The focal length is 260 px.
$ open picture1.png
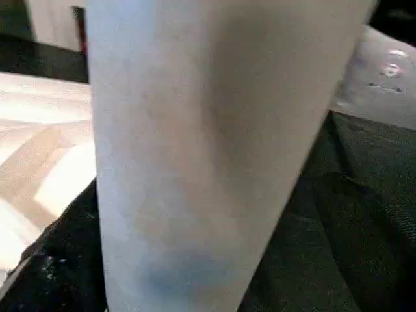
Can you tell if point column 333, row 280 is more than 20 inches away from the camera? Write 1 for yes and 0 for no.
0

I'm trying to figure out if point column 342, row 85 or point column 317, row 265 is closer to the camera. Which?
Point column 317, row 265.

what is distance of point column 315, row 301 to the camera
9.4 inches.

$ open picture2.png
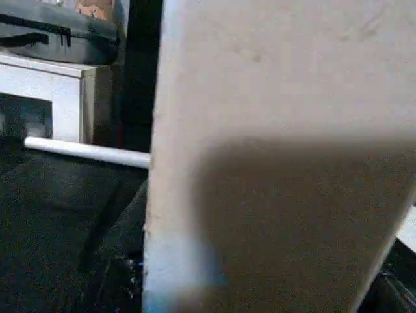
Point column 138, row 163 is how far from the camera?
22.1 inches.

